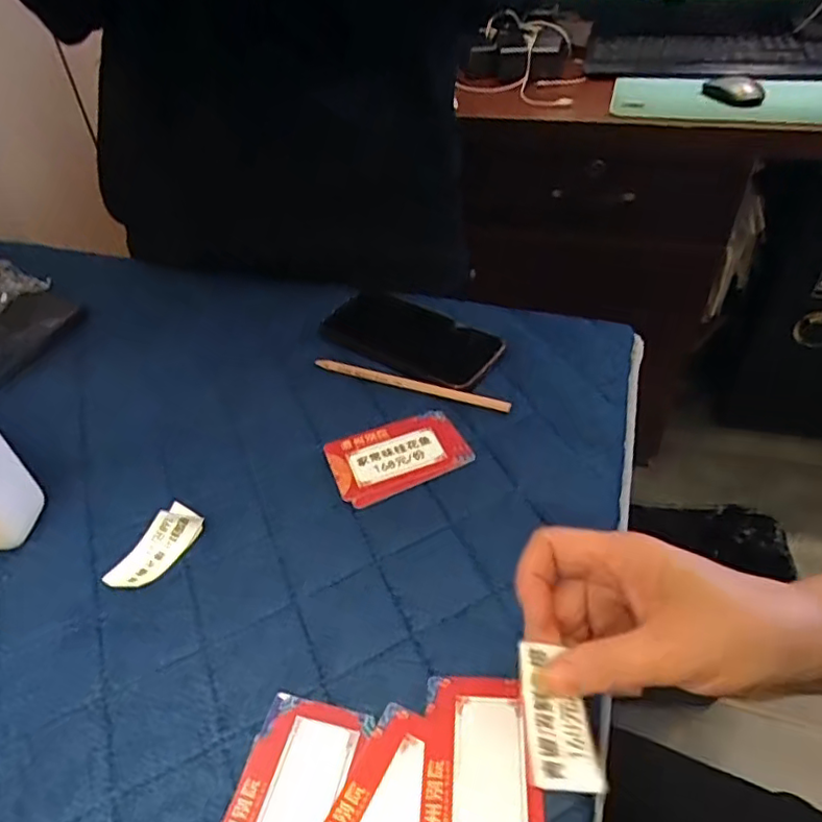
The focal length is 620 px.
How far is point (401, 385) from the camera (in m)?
0.472
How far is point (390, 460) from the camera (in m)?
0.420
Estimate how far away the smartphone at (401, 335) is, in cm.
51.1
